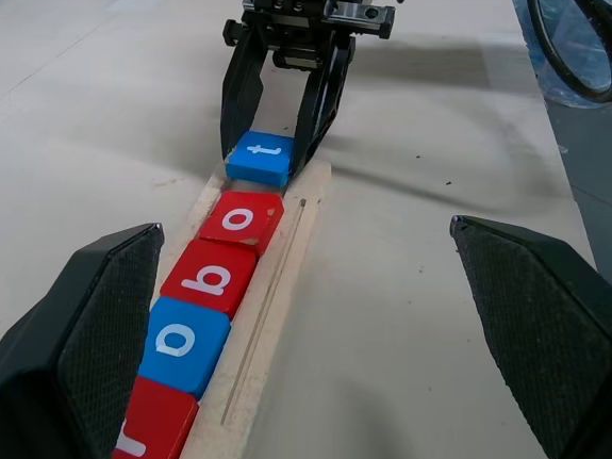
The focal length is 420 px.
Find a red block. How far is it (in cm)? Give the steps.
Pixel: (244, 220)
Edge pixels: (214, 208), (274, 227)
Size in pixels = √((274 − 214)² + (227 − 208)²) = 63 px
Actual size ≈ 3.1 cm
Depth = focal length × actual size / size in pixels = 420 × 3.1 / 63 = 20.7 cm
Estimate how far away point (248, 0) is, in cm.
21.1
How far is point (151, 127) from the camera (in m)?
0.273
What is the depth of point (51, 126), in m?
0.286
